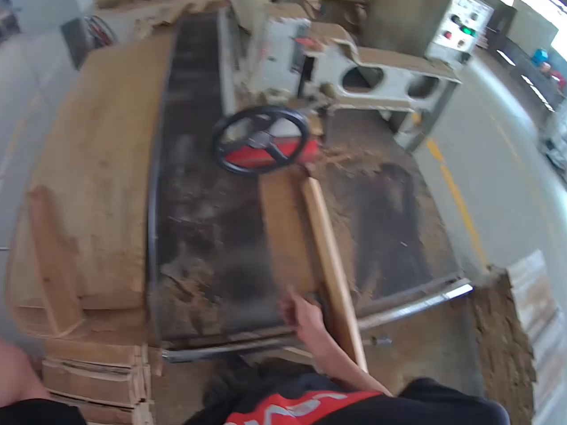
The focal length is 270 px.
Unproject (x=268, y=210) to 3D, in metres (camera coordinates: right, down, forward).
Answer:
(-0.041, -0.006, 0.720)

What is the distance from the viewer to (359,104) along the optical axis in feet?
2.58

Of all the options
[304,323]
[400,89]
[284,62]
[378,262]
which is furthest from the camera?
[400,89]

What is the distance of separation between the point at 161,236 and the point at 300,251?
0.36 metres

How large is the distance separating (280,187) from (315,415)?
0.58m

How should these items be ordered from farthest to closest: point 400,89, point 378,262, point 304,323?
point 400,89 > point 378,262 > point 304,323

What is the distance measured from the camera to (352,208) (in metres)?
0.76

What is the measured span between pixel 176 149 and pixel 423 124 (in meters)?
0.94

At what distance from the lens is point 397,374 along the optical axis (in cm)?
130.8

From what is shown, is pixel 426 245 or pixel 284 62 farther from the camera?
pixel 426 245

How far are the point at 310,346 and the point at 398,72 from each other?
0.77 m

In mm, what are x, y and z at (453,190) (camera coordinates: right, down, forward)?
(1532, -200, 2116)

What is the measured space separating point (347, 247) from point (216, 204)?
1.214ft

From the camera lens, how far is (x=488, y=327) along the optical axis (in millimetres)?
1070

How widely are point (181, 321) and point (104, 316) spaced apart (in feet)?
0.68

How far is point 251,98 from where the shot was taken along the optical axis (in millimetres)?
676

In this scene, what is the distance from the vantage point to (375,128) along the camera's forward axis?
0.93 meters

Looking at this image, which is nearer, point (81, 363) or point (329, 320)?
point (329, 320)

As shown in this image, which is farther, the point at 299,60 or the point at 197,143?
the point at 197,143

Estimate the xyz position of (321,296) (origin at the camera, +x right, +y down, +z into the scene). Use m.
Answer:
(0.089, 0.195, 0.616)

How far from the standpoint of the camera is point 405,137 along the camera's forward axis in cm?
97.7

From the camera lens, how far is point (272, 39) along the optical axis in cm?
54.1

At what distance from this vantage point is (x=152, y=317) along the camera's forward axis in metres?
0.58
